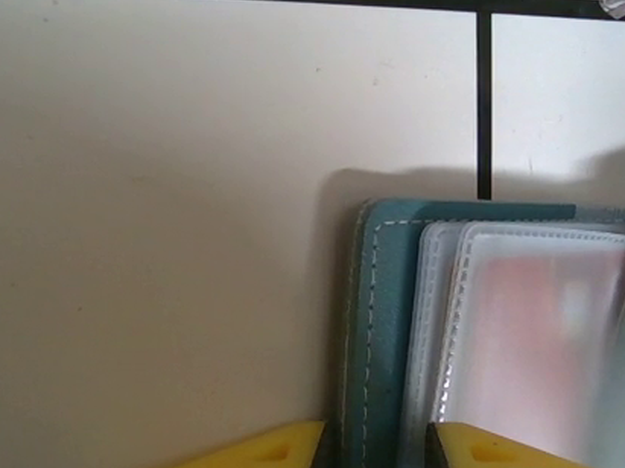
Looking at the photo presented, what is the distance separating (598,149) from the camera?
125mm

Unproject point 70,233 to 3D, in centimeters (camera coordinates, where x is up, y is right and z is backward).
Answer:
(0.0, -2.7, -7.0)

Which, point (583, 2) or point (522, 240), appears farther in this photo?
point (583, 2)

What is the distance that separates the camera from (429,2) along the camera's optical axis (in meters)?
0.09

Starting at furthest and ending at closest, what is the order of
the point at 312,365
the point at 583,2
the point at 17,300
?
1. the point at 583,2
2. the point at 312,365
3. the point at 17,300

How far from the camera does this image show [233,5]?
0.08 meters

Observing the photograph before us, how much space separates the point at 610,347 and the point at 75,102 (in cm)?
10.1

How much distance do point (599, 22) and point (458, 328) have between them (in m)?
0.07

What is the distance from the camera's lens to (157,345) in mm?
78

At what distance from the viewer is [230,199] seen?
80 mm

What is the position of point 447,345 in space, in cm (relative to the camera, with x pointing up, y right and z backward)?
(-1.7, 2.0, -8.9)

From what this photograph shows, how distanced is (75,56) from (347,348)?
0.05 meters

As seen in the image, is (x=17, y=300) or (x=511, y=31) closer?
(x=17, y=300)

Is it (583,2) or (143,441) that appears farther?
(583,2)

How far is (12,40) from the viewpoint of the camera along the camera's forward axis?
0.06 m

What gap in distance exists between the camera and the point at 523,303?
96 millimetres

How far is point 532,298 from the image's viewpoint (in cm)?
9.7

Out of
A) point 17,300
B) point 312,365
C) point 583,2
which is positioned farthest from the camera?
point 583,2

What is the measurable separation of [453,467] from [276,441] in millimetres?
24

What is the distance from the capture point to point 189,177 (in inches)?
3.00

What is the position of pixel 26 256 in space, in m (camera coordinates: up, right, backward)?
(-0.002, -0.031, -0.068)

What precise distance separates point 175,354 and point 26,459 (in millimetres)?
20
